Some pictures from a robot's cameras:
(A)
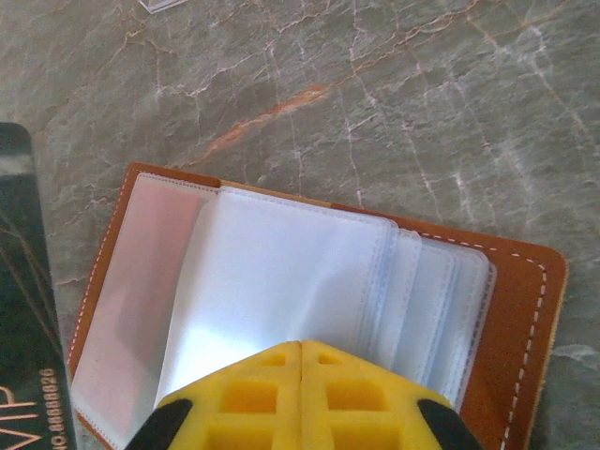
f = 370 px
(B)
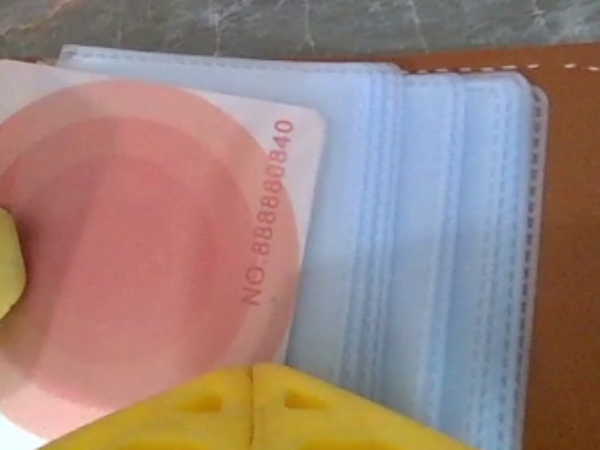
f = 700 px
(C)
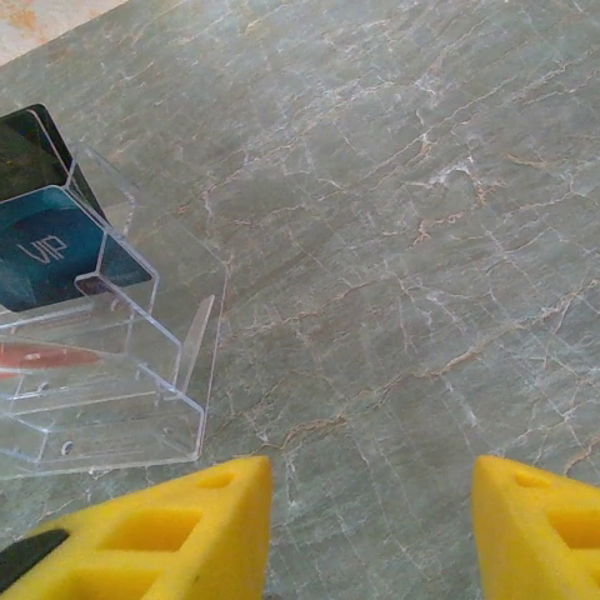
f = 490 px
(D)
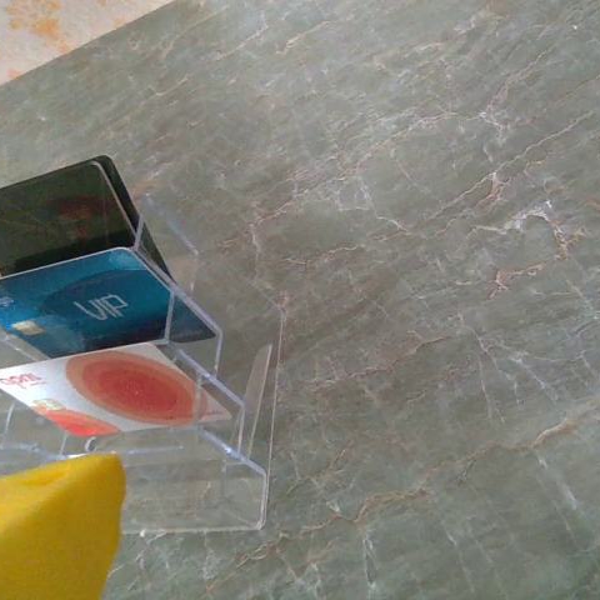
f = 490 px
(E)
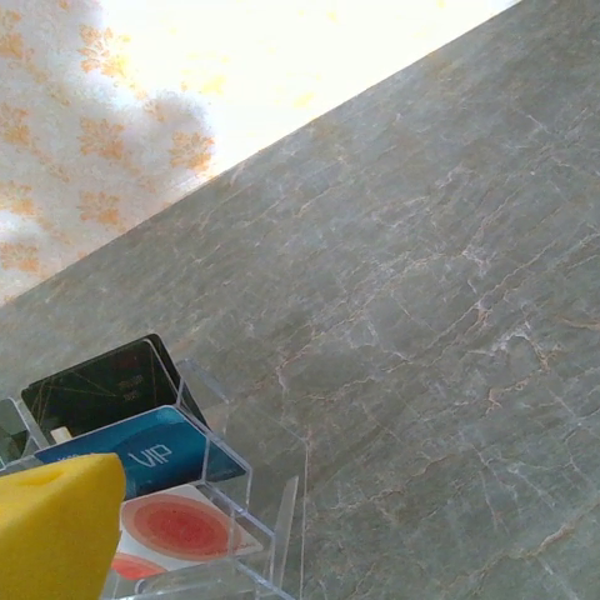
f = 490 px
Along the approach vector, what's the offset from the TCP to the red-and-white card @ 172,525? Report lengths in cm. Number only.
8.4

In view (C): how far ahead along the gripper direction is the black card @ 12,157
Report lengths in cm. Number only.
12.7

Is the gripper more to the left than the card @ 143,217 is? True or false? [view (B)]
false

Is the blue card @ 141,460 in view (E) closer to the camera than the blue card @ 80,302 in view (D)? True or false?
false

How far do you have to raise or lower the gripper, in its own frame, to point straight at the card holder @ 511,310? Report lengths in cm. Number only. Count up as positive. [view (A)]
2.2

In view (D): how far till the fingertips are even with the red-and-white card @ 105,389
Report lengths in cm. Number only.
9.1

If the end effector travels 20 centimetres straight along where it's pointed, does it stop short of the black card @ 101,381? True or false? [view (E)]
false

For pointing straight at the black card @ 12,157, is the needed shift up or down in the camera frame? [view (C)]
up

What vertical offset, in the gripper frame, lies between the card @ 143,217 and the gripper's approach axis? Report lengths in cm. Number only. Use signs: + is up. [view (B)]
1.6

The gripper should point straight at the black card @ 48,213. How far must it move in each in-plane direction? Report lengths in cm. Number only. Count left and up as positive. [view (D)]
[11.9, 2.2]

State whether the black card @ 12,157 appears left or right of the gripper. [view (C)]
left

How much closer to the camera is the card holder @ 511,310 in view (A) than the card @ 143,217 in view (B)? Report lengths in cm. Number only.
2.9

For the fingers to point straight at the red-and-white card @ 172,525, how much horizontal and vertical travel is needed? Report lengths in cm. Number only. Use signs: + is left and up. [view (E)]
[9.1, -11.8]

